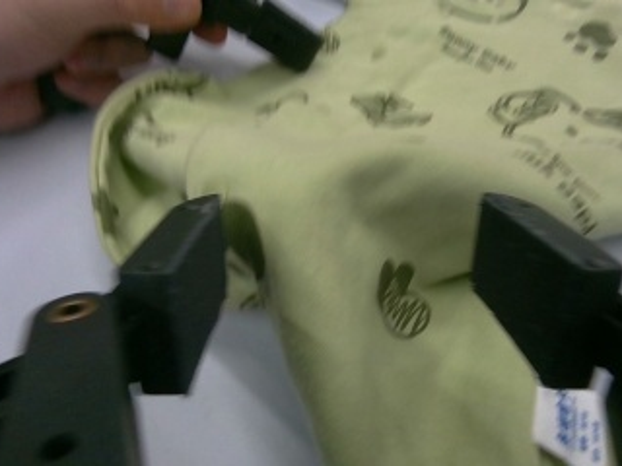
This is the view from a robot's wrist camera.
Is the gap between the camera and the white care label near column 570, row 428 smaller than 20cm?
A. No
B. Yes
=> B
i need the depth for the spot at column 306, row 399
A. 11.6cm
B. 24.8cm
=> A
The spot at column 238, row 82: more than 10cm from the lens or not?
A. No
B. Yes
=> B
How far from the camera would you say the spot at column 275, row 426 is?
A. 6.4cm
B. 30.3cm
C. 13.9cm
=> C
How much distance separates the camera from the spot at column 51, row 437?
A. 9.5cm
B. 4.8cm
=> B
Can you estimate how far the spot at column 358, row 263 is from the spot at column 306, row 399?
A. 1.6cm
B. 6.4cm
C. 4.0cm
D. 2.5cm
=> C
